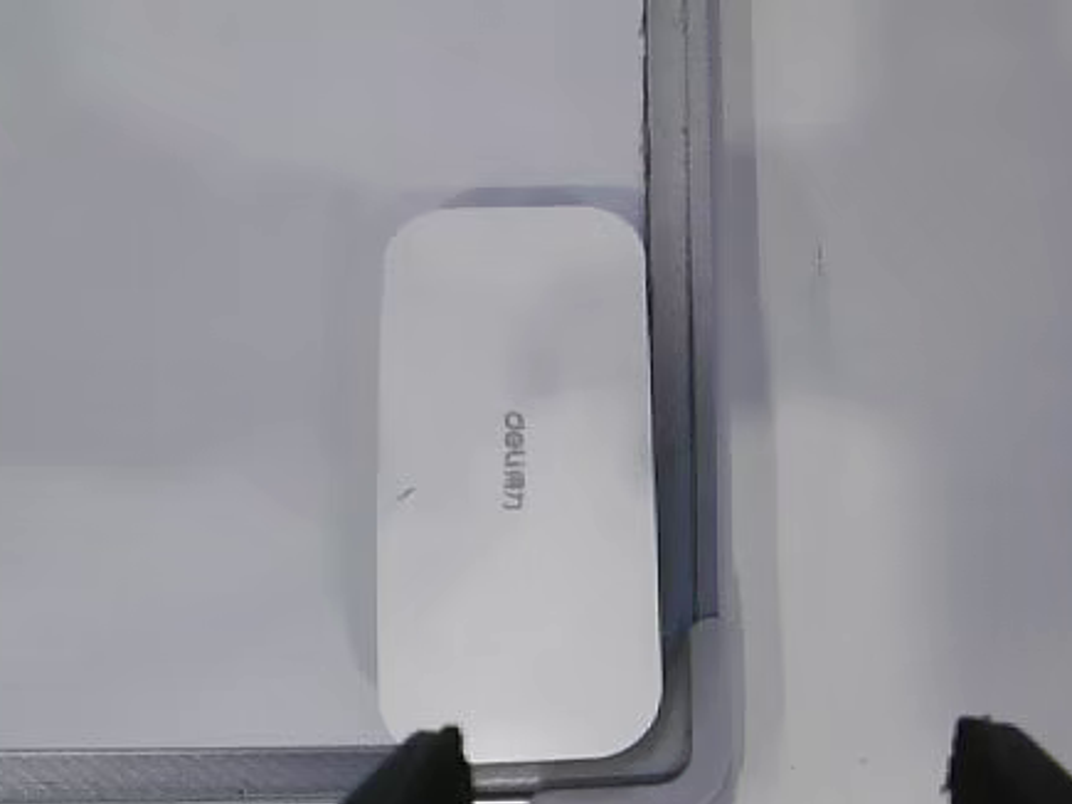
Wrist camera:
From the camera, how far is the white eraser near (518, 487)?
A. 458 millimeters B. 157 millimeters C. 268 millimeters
C
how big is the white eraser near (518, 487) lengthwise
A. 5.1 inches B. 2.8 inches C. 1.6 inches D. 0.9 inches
A
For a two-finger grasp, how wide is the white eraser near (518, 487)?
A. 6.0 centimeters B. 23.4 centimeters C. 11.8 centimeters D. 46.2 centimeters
A
